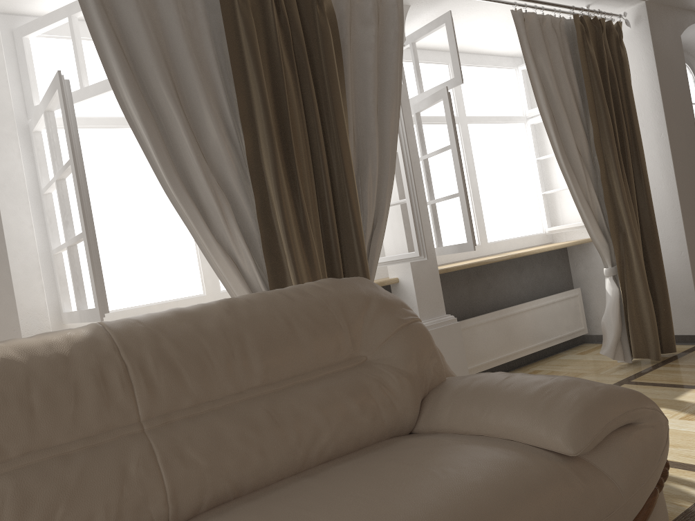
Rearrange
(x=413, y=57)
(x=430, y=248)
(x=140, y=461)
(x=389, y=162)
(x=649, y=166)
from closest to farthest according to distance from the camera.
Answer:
(x=140, y=461) < (x=389, y=162) < (x=430, y=248) < (x=413, y=57) < (x=649, y=166)

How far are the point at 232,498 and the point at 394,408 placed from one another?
0.48m

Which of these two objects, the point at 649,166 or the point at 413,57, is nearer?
the point at 413,57

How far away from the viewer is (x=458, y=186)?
340 centimetres

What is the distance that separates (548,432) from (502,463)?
148 millimetres

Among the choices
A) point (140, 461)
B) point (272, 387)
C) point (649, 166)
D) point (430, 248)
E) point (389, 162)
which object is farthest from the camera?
point (649, 166)

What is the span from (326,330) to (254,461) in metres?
0.42

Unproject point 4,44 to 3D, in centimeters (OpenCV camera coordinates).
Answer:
(-153, -96, 273)

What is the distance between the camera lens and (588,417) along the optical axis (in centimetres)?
135

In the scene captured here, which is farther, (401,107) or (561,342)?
(561,342)

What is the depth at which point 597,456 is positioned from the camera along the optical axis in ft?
4.43

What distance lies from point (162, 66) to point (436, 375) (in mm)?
1478

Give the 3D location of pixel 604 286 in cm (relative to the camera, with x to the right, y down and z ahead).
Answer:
(191, 19, 458)

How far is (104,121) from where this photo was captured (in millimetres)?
2951

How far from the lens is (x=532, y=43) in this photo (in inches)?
143

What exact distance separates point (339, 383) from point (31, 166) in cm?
195

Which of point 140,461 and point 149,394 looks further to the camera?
point 149,394

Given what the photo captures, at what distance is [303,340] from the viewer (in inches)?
64.5

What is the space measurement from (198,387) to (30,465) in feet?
1.24

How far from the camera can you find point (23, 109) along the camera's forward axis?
2750 mm

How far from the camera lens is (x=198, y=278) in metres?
3.19

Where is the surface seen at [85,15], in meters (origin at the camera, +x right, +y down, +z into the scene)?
(-0.91, -0.85, 2.14)

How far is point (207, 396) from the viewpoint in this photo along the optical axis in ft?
4.75
